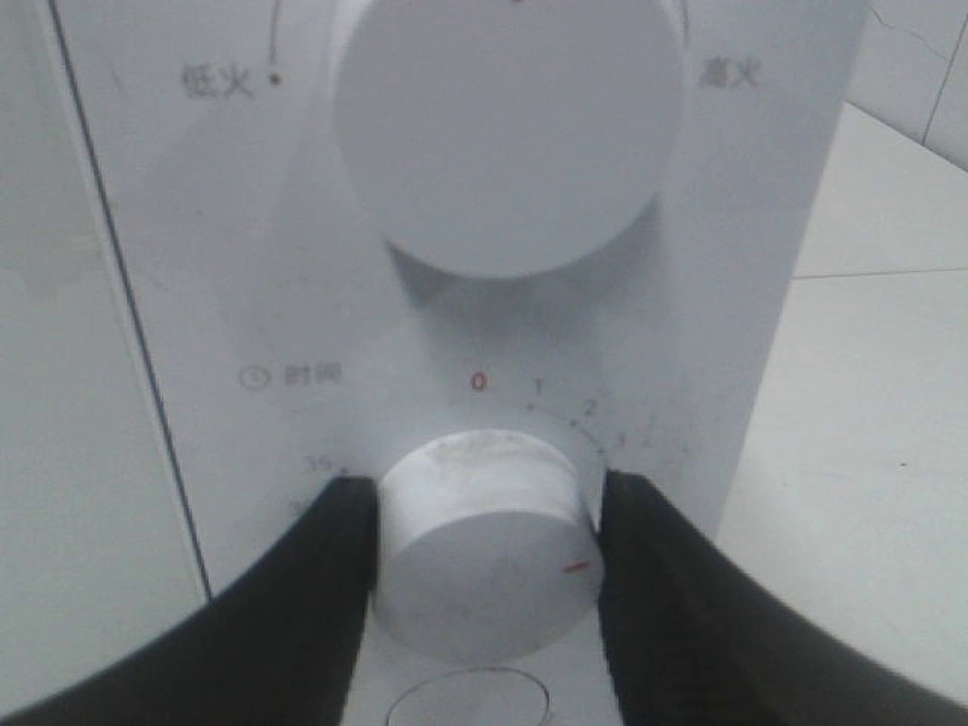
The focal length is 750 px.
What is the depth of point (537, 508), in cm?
11.0
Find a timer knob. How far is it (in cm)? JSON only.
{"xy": [481, 522], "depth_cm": 10.9}
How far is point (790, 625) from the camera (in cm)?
7.7
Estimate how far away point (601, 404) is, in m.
0.122
